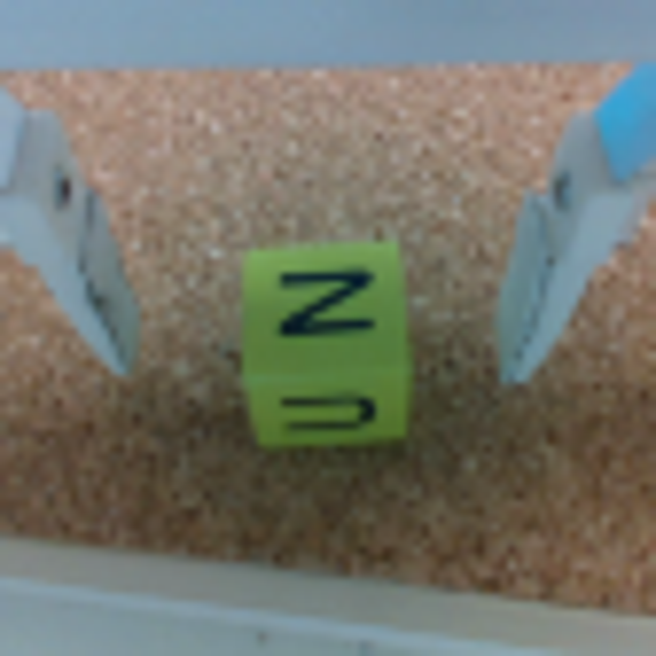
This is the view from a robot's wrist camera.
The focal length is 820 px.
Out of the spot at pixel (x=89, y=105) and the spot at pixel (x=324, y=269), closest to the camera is the spot at pixel (x=324, y=269).
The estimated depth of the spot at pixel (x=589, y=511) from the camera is eighteen centimetres.
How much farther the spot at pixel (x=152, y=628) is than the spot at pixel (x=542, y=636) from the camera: nine centimetres.
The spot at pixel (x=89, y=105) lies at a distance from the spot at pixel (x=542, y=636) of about twenty centimetres.
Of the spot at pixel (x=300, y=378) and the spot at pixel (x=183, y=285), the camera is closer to the spot at pixel (x=300, y=378).
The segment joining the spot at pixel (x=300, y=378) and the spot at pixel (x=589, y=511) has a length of seven centimetres.
